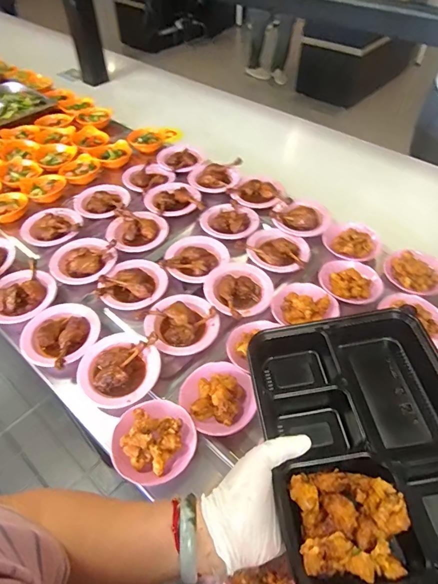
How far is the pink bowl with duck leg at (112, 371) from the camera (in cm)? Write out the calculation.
Edge pixels: (76, 371), (160, 371)
Actual size ≈ 15.5 cm
Apparent size = 160 − 76 = 84 px
Focal length ≈ 390 px
Depth = focal length × actual size / apparent size = 390 × 15.5 / 84 = 72.0 cm
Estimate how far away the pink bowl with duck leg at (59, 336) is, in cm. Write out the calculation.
Edge pixels: (20, 334), (99, 334)
Actual size ≈ 15.7 cm
Apparent size = 99 − 20 = 79 px
Depth = focal length × actual size / apparent size = 390 × 15.7 / 79 = 77.5 cm
